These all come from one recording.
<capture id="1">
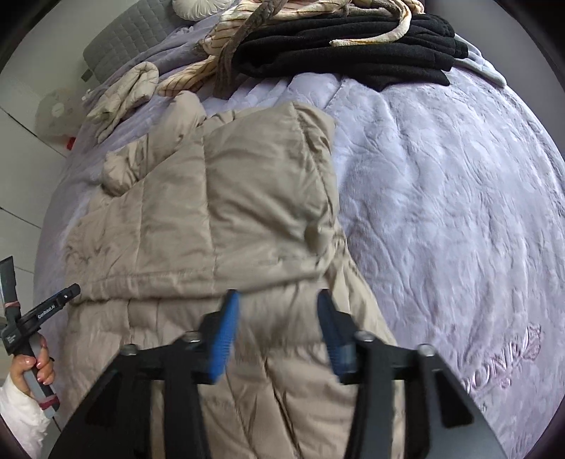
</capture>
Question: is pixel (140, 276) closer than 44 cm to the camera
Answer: Yep

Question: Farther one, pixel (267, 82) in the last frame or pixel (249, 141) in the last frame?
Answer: Pixel (267, 82) in the last frame

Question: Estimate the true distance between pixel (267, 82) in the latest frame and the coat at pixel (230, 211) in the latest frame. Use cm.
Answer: Approx. 27.4 cm

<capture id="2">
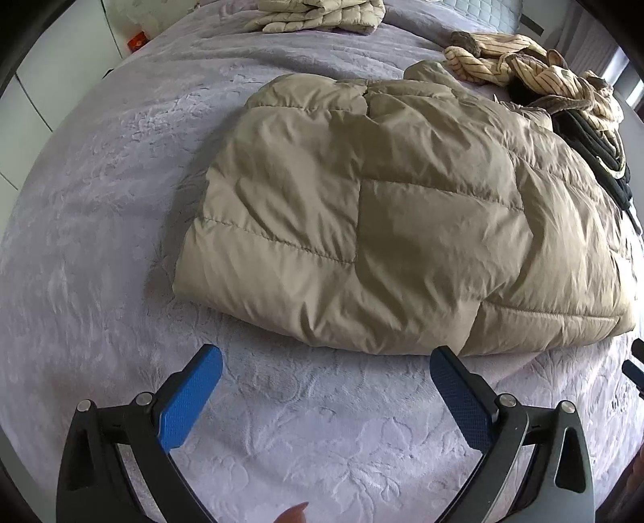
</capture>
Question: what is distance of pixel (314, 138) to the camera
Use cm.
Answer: Approx. 16.0 cm

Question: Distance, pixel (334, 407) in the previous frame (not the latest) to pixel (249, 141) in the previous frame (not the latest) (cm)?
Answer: Approx. 23.2 cm

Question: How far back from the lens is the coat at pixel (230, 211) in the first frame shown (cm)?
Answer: Approx. 17.1 cm

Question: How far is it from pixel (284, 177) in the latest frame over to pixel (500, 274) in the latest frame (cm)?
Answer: Approx. 14.9 cm

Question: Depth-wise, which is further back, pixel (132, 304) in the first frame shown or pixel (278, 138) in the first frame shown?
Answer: Pixel (132, 304) in the first frame shown

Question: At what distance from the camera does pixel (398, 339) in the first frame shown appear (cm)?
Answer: Approx. 14.3 cm

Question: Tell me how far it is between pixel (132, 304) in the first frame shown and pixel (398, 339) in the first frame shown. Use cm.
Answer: Approx. 28.2 cm

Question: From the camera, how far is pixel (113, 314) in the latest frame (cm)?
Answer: Approx. 15.9 cm

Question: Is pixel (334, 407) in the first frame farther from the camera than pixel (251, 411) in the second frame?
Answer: Nope

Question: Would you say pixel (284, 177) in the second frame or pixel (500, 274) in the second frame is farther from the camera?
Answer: Pixel (284, 177) in the second frame

